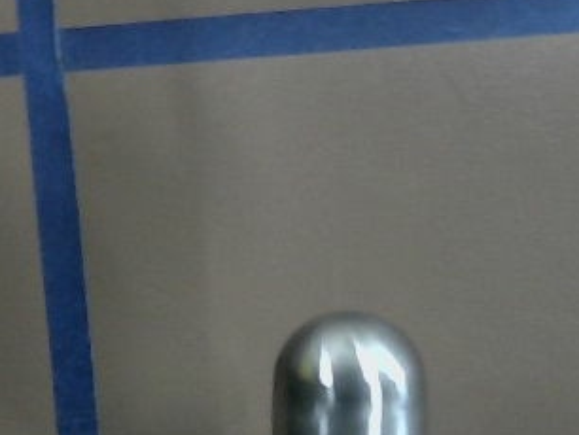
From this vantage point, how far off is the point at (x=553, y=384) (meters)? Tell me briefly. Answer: It's roughly 0.199 m from the lens.
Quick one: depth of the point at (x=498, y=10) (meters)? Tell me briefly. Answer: Approximately 0.191 m.
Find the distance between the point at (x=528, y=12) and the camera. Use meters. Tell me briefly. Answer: Depth: 0.190 m.
